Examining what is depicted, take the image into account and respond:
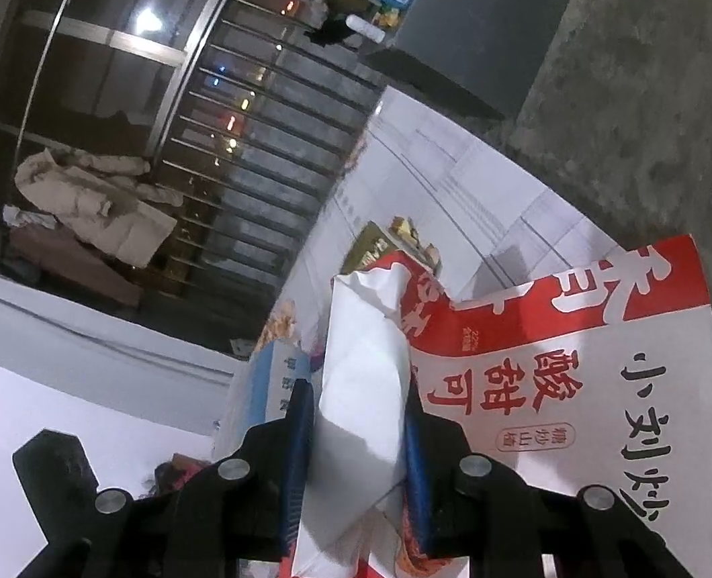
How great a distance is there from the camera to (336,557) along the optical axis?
89 mm

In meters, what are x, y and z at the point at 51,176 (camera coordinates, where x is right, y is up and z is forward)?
(-1.484, 0.554, 1.563)

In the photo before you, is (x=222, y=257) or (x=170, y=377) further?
(x=222, y=257)

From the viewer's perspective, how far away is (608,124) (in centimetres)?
70.9

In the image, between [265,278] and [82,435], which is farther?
[265,278]

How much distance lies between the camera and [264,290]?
9.175 feet

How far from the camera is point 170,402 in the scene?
1.44 meters

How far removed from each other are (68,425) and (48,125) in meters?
1.97

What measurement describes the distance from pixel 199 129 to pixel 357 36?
1.05m

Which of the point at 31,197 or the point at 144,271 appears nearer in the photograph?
the point at 31,197

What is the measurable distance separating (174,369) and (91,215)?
2.799 ft

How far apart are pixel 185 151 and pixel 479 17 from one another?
1.88 m

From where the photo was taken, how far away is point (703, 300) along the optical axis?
111 mm

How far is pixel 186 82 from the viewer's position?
2009mm

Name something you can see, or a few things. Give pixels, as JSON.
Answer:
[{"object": "carton", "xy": [273, 375]}]

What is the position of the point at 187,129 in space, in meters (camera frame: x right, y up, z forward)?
(-0.982, 0.934, 2.145)

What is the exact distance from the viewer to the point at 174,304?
2488mm

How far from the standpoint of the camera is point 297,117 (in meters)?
2.26
